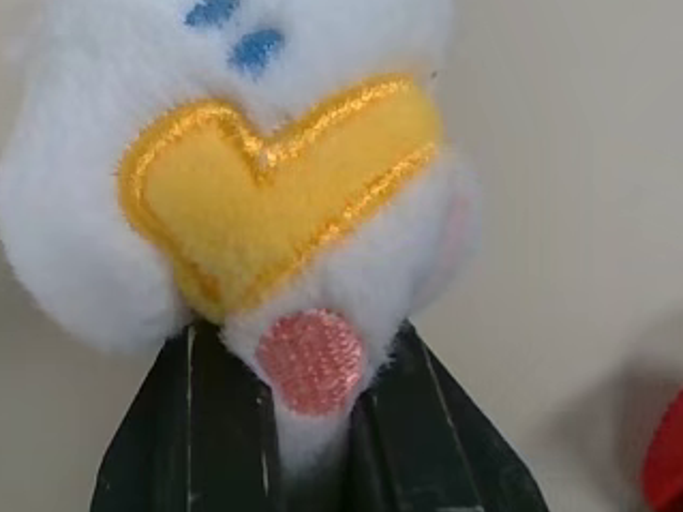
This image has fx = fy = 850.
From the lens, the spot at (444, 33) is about 3 inches away.
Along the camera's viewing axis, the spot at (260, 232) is 3 inches out.
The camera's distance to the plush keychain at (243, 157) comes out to 3 inches.
